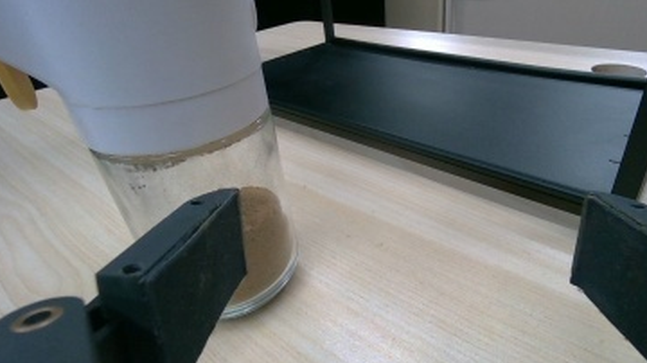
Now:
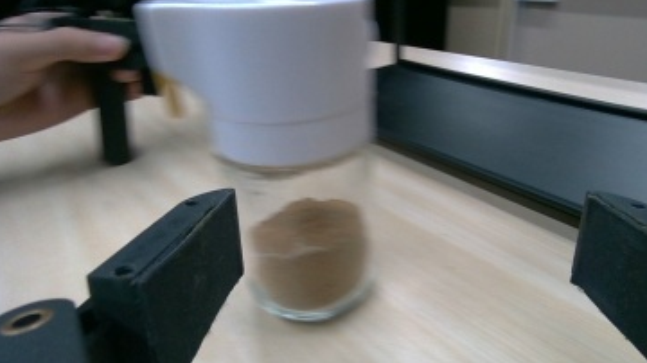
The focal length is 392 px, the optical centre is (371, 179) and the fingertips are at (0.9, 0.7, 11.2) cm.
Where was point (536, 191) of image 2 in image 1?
[471, 160]
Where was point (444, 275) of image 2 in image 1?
[378, 254]
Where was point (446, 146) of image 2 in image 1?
[378, 122]
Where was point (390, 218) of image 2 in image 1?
[317, 199]
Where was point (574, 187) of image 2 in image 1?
[507, 153]
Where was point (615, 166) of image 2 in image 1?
[543, 127]
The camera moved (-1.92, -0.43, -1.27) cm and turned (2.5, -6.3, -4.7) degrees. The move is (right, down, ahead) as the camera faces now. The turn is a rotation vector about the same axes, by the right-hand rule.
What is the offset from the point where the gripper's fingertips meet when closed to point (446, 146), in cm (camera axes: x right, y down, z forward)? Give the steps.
Same point in image 1: (378, 122)
Lens distortion: small
Without the rotation = (378, 122) rotated by (-2.5, 6.3, 4.7) degrees = (425, 141)
Parallax in x = 425 − 446 = -21 px
Pixels from centre = 425 − 371 = 54 px
Depth = (focal length × move right − pixels from centre × move ahead) / parallax = (392 × (-1.92) − 54 × (-1.27)) / (-21) = (-752.64 − (-68.58)) / (-21) = -684.06 / (-21) = 32.6 cm
Right of the camera = (x − centre x) × depth / focal length = (446 − 371) × 32.6 / 392 = 6.2 cm
Down from the camera = (y − centre y) × depth / focal length = (146 − 179) × 32.6 / 392 = -2.7 cm
Offset = (right, down, depth) − fingertips = (6.2, -2.7, 32.6) − (0.9, 0.7, 11.2) = (5.3, -3.4, 21.4) cm
Would closing now pinch that exact spot? no
